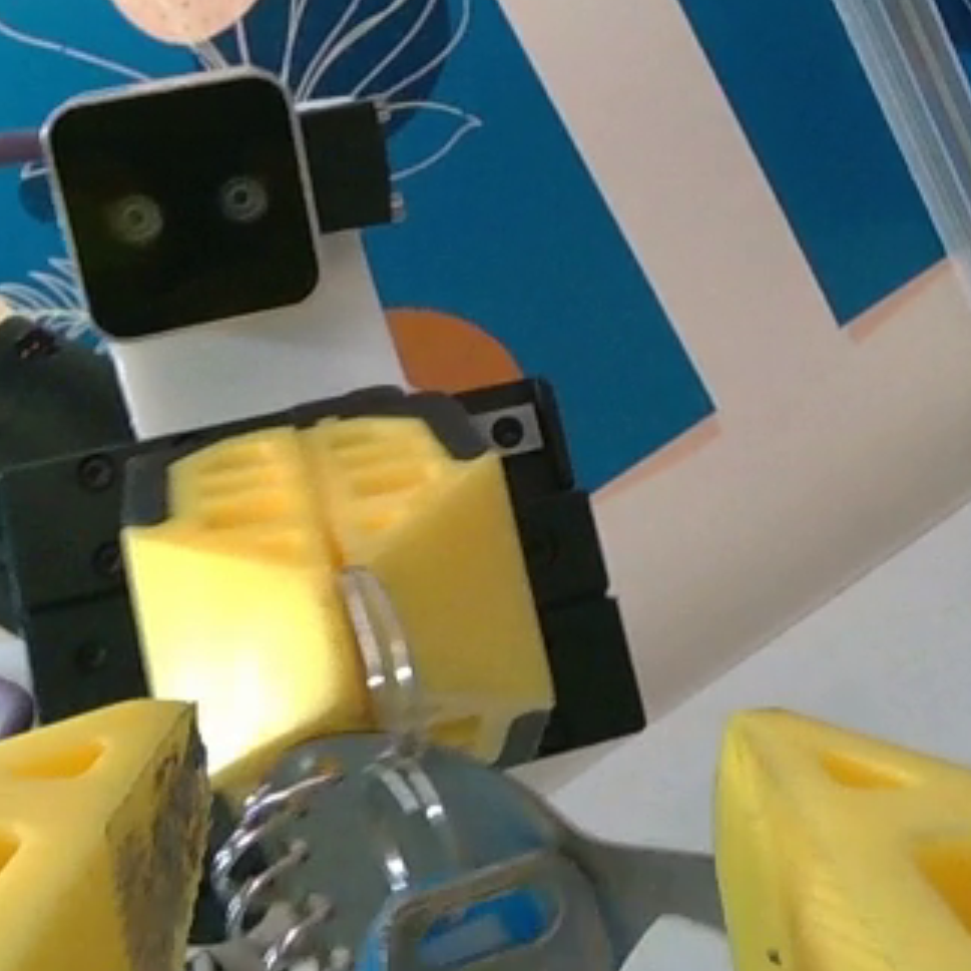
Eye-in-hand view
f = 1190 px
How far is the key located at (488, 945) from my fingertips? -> Around 3.0 cm
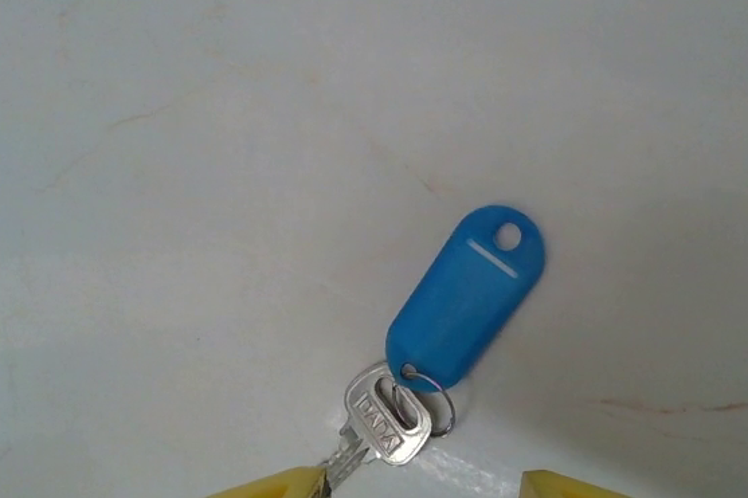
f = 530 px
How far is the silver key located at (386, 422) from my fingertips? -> Around 4.2 cm
